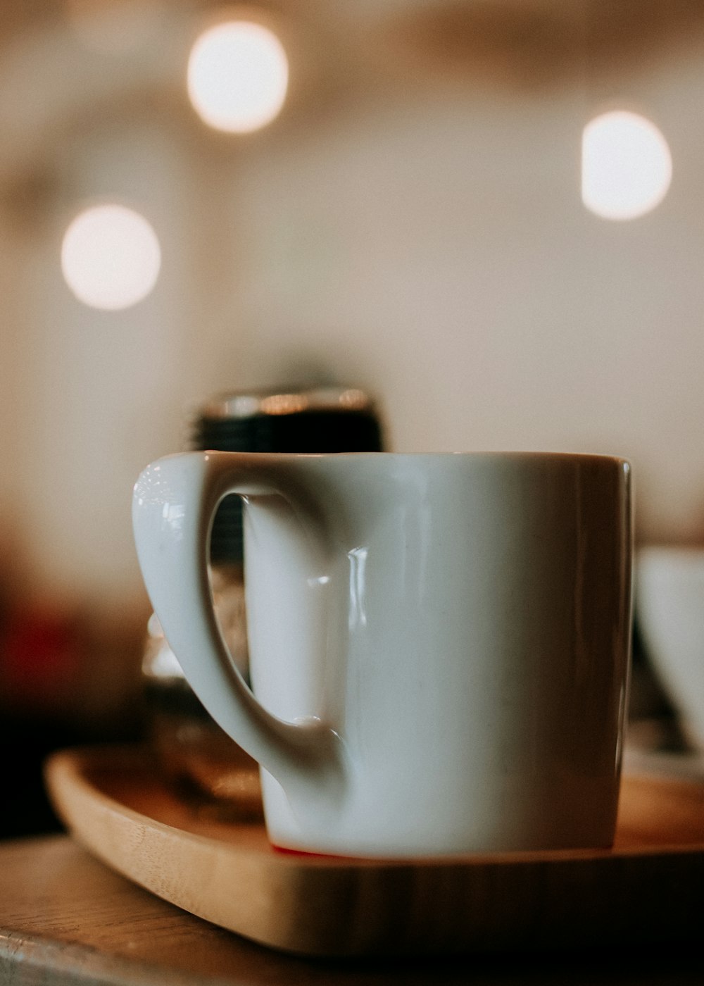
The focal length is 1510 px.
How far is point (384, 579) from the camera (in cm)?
31.8
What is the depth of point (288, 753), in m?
0.319
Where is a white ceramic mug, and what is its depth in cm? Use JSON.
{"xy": [409, 642], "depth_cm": 31.5}
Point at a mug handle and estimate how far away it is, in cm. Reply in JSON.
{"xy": [191, 608], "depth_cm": 31.0}
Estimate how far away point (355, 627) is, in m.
0.320
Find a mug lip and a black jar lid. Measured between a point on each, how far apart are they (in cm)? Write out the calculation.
Mug lip: pixel (433, 455), depth ≈ 31.5 cm
Black jar lid: pixel (281, 434), depth ≈ 42.2 cm
Offset across the image ≈ 3.8 cm
Depth offset = 42.2 − 31.5 = 10.7 cm
Distance = √(offset across the image² + depth offset²) = √(3.8² + 10.7²) = 11.4 cm
